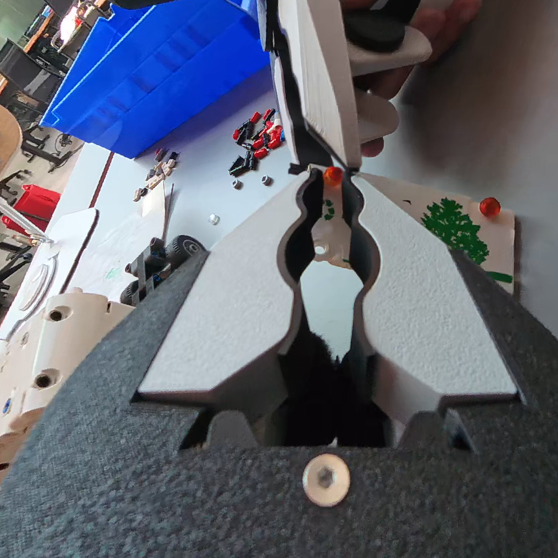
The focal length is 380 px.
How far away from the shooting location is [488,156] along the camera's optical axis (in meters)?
0.162

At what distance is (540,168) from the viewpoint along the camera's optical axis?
143 millimetres

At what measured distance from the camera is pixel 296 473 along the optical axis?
56mm

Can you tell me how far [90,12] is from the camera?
2.547 metres

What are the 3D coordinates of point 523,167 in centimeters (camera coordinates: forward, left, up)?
(14.8, -10.9, 5.0)

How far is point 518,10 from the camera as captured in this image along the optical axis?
169 mm

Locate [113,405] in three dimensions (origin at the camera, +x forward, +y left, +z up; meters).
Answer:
(0.071, 0.026, -0.019)

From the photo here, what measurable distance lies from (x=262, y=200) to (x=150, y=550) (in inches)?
9.73

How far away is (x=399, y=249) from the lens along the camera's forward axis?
94 millimetres

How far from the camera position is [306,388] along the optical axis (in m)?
0.185

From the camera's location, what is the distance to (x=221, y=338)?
0.079 m

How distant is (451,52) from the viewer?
7.65 inches

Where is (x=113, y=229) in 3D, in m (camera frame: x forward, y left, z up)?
(0.469, 0.189, 0.066)
